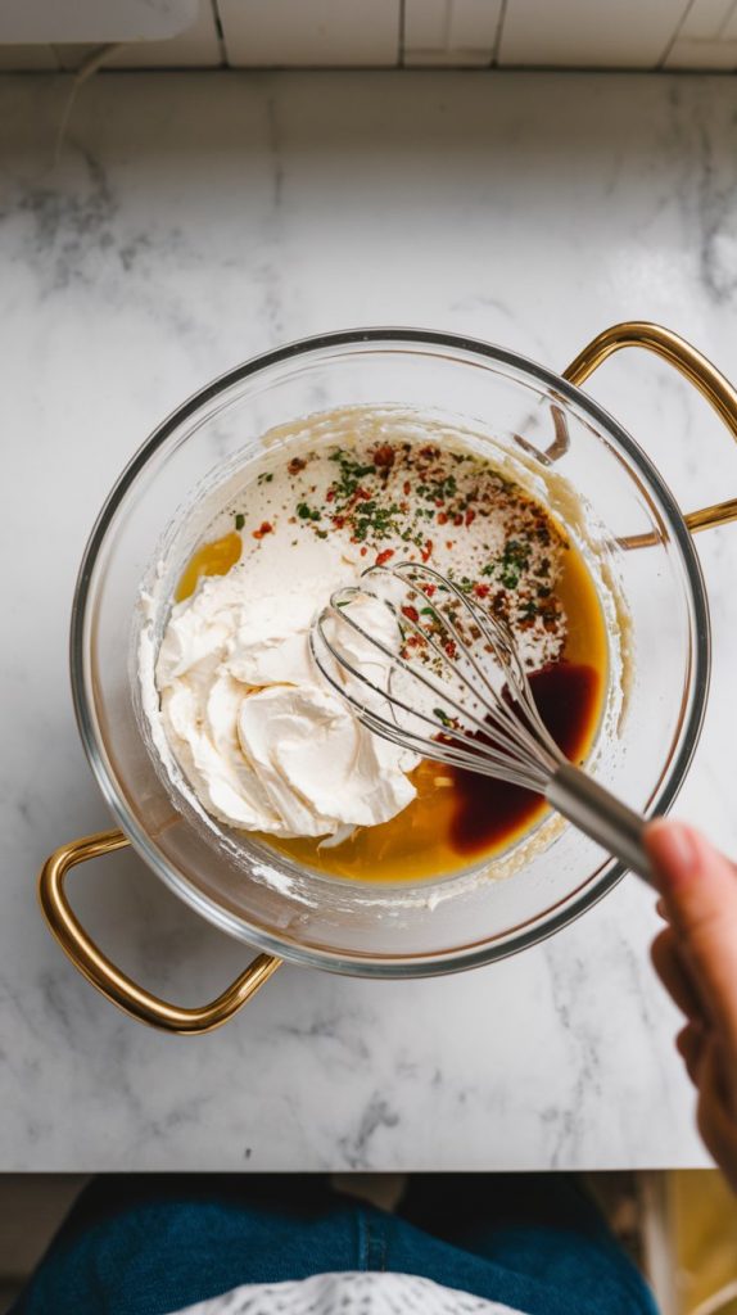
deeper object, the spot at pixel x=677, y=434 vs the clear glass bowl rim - The spot at pixel x=677, y=434.
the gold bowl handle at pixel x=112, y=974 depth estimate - 59.6 centimetres.
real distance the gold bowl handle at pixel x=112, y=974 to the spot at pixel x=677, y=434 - 32.8 centimetres.
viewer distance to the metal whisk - 65.4 centimetres.
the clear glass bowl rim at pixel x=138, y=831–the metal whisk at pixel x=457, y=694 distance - 14.3 centimetres.
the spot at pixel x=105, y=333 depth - 69.3 centimetres.
